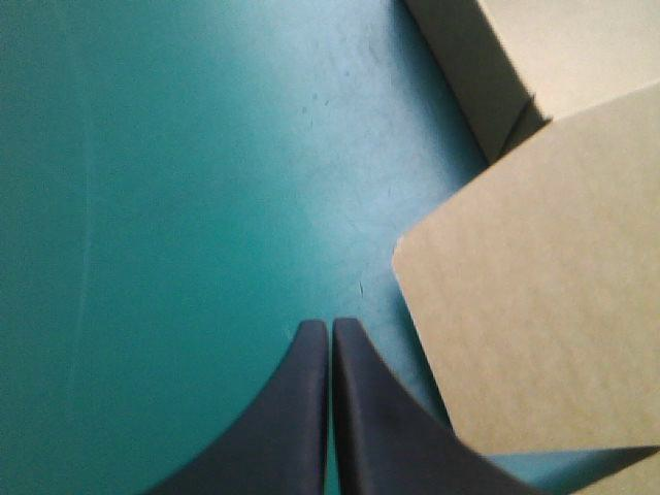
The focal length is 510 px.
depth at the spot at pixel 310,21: 37.6cm.
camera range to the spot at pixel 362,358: 9.5cm.
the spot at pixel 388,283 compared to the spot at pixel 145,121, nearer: The spot at pixel 388,283.
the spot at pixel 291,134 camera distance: 35.3cm.
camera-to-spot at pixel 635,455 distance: 27.5cm.
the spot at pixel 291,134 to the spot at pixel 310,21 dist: 9.1cm.
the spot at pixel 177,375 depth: 31.5cm.
